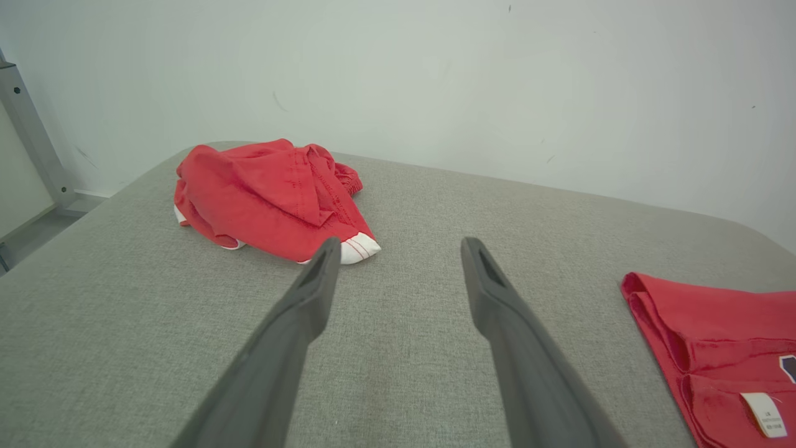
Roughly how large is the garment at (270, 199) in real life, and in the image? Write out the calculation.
Actual size ≈ 15.4 cm
Edges: (174, 197), (354, 202)
Apparent size = √((354 − 174)² + (202 − 197)²) = 180 px
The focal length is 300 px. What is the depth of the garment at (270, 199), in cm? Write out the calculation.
Distance from the camera = focal length × actual size ÷ apparent size = 300 × 15.4 ÷ 180 = 25.7 cm
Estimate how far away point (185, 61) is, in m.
0.539
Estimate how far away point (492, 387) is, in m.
0.194
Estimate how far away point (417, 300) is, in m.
0.235
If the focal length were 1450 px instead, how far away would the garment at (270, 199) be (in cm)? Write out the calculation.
Distance from the camera = focal length × actual size ÷ apparent size = 1450 × 15.4 ÷ 180 = 124.1 cm
